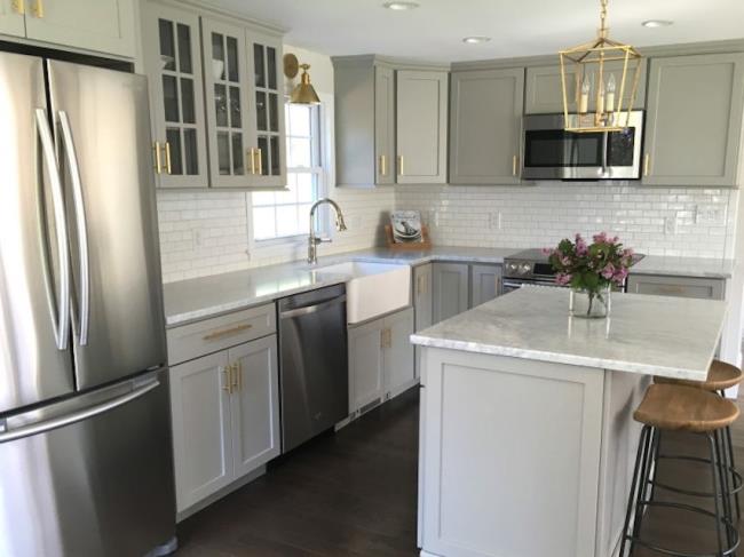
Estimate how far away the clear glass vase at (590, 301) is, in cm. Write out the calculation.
Edges: (568, 304), (611, 304)
Actual size: about 17.3 cm
Apparent size = 611 - 568 = 43 px
Focal length: about 650 px
Depth = focal length * actual size / apparent size = 650 * 17.3 / 43 = 261.5 cm
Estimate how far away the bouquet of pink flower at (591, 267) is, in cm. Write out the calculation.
Edges: (549, 262), (634, 262)
Actual size: about 33.2 cm
Apparent size = 634 - 549 = 85 px
Depth = focal length * actual size / apparent size = 650 * 33.2 / 85 = 253.9 cm
